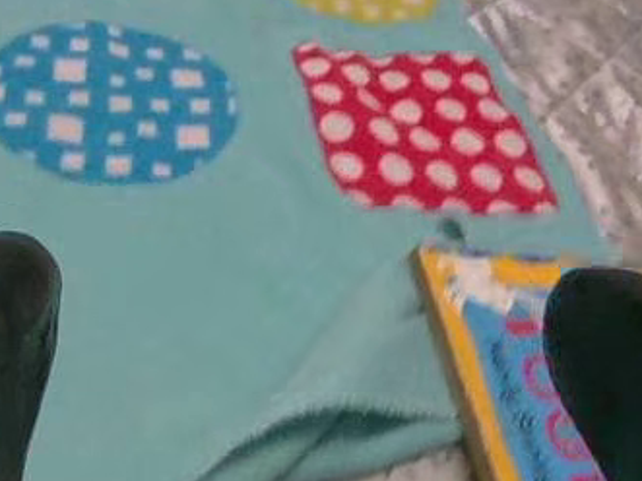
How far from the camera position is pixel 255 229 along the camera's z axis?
0.360 metres

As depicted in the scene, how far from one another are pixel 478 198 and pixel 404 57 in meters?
0.128

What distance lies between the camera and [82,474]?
0.245m

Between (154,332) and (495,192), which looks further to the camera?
(495,192)

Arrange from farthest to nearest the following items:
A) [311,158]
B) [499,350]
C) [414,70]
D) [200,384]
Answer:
1. [414,70]
2. [311,158]
3. [499,350]
4. [200,384]

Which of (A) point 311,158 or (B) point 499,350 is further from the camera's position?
(A) point 311,158

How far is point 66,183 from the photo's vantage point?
0.349m

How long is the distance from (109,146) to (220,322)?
0.388 feet

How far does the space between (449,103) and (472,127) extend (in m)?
0.022

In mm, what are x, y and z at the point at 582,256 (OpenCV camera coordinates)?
(134, 9, 419)

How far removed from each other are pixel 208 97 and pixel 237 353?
175 mm

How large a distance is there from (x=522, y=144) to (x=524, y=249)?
0.091 m

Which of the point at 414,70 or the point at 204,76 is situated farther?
the point at 414,70

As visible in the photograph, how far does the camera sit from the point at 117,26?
44.8 centimetres

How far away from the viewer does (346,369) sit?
11.70 inches

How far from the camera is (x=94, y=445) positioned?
0.834 ft

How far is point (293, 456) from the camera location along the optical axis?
10.44 inches

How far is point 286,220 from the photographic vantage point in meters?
0.371

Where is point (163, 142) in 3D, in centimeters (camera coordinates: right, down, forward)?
(-7.9, -4.9, 38.8)

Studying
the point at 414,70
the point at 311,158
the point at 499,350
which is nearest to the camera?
the point at 499,350

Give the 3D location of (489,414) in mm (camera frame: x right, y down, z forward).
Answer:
(64, 67, 309)

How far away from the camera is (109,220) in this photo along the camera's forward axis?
341mm

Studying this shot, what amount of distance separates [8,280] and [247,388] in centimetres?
21.0
